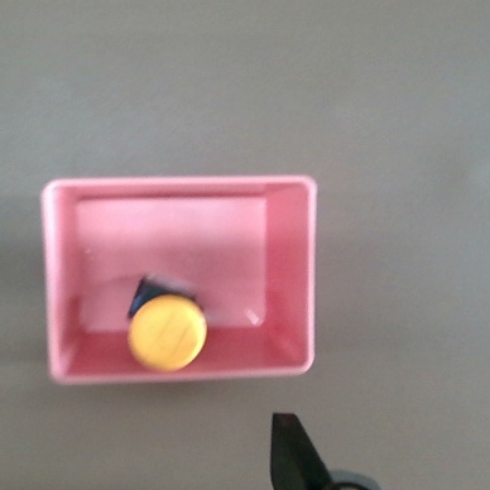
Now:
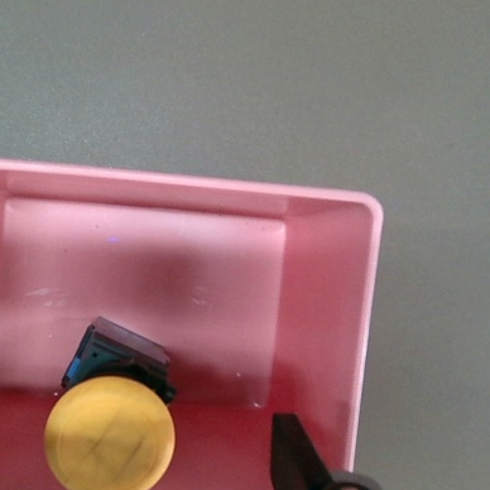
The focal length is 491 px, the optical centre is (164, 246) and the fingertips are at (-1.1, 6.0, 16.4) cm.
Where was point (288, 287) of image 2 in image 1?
[269, 241]
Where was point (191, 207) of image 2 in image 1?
[200, 194]
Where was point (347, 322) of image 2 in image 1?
[301, 256]
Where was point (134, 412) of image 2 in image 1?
[181, 313]
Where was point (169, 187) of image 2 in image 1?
[186, 185]
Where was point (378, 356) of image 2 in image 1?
[337, 284]
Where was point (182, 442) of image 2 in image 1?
[210, 342]
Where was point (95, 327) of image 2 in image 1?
[146, 277]
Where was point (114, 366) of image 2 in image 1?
[163, 292]
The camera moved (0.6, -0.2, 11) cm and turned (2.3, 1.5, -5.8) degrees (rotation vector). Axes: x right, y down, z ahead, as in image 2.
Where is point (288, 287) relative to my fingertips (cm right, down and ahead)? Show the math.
Match in image 1: (269, 241)
Lens distortion: small
With the camera's turn undone = (269, 241) rotated by (-2.3, -1.5, 5.8) degrees = (255, 271)
Parallax in x = 255 − 288 = -33 px
Pixels from centre = 255 − 164 = 91 px
Depth = (focal length × move right − pixels from centre × move ahead) / parallax = (491 × 0.6 − 91 × 11) / (-33) = (294.6 − 1001) / (-33) = -706.4 / (-33) = 21.4 cm
Right of the camera = (x − centre x) × depth / focal length = (288 − 164) × 21.4 / 491 = 5.4 cm
Down from the camera = (y − centre y) × depth / focal length = (287 − 246) × 21.4 / 491 = 1.8 cm
Offset = (right, down, depth) − fingertips = (5.4, 1.8, 21.4) − (-1.1, 6.0, 16.4) = (6.5, -4.2, 5.0) cm
Between the fingers? no
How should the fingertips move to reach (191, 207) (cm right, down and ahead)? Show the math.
Match in image 1: (200, 194)
Lens distortion: small
With the camera's turn undone = (200, 194) rotated by (-2.3, -1.5, 5.8) degrees = (191, 217)
Parallax in y = 217 − 207 = 10 px
Pixels from centre = 217 − 246 = -29 px
Depth = (focal length × move down − pixels from centre × move ahead) / parallax = (491 × (-0.2) − (-29) × 11) / 10 = (-98.2 − (-319)) / 10 = 220.8 / 10 = 22.1 cm
Right of the camera = (x − centre x) × depth / focal length = (191 − 164) × 22.1 / 491 = 1.2 cm
Down from the camera = (y − centre y) × depth / focal length = (207 − 246) × 22.1 / 491 = -1.8 cm
Offset = (right, down, depth) − fingertips = (1.2, -1.8, 22.1) − (-1.1, 6.0, 16.4) = (2.3, -7.8, 5.7) cm
Between the fingers? no
